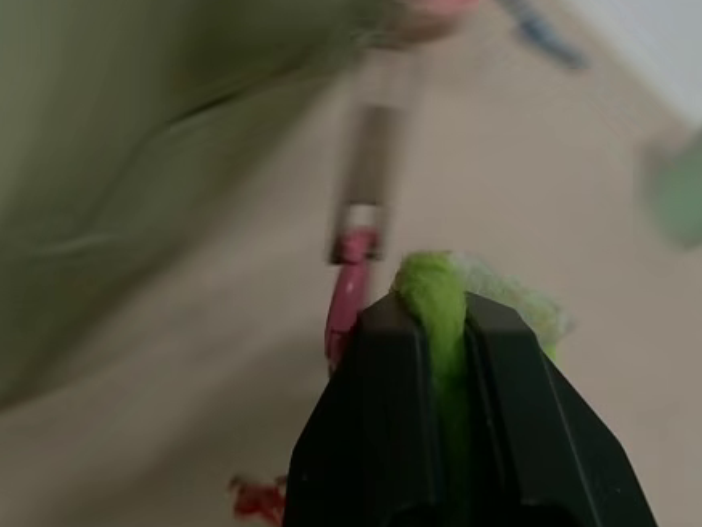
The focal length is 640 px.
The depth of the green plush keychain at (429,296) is 3.3 inches.
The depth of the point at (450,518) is 2.8 inches.
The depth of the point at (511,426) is 2.6 inches.
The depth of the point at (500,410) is 2.6 inches.
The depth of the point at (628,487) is 2.5 inches.
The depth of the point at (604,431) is 2.7 inches.
